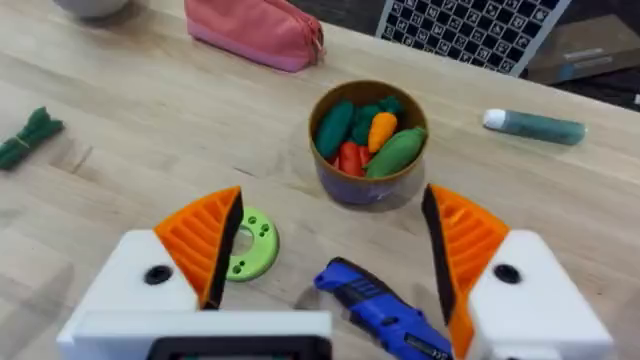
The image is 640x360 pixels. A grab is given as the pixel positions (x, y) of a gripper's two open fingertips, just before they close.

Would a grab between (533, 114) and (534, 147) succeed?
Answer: Yes

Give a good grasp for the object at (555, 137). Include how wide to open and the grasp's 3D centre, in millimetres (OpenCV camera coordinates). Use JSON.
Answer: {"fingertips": [[528, 148], [531, 112]], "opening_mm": 69, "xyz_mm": [300, -66, 534]}

